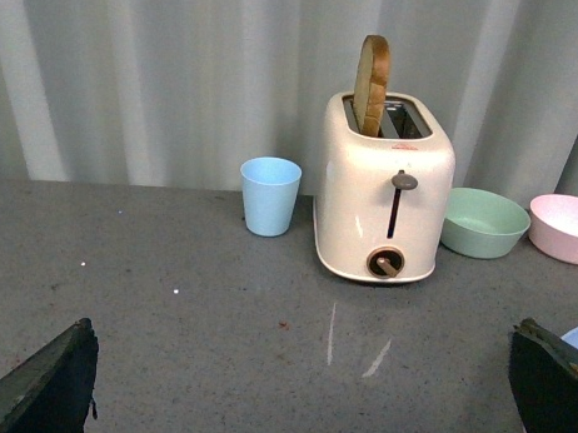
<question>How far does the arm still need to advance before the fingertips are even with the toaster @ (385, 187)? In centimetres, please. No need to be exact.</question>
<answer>Moving straight along its axis, the tool tip reaches the level of the toaster @ (385, 187) after 38 cm.</answer>
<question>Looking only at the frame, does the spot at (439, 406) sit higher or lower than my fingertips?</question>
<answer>The spot at (439, 406) is lower in the frame.</answer>
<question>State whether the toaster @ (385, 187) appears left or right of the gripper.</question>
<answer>Aligning the TCP with the toaster @ (385, 187) requires a shift to the right.</answer>
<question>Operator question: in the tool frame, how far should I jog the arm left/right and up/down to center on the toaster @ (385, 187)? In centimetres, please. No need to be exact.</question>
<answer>To line the gripper up with the toaster @ (385, 187) in its own frame, it should move 12 cm right and 14 cm down.</answer>
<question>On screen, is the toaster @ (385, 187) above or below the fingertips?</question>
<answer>The toaster @ (385, 187) appears above the fingertips in the picture.</answer>
